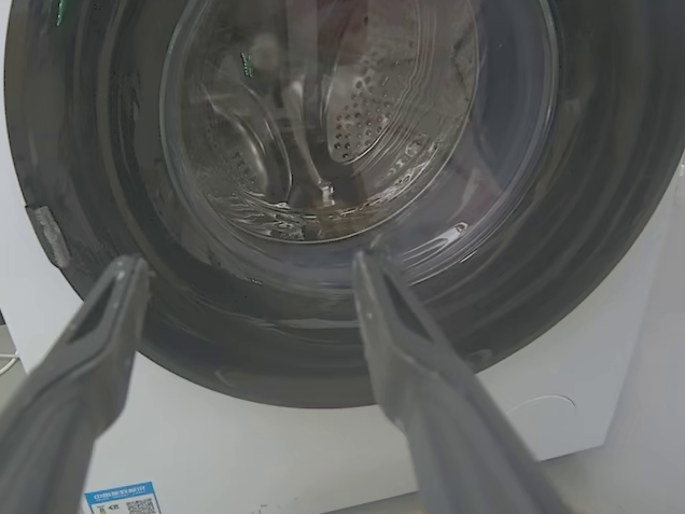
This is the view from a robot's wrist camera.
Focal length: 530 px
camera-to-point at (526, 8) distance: 40.0 cm
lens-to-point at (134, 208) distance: 37.1 cm
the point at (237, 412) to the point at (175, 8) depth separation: 19.2 cm
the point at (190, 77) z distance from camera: 37.2 cm
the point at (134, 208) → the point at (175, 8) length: 14.2 cm
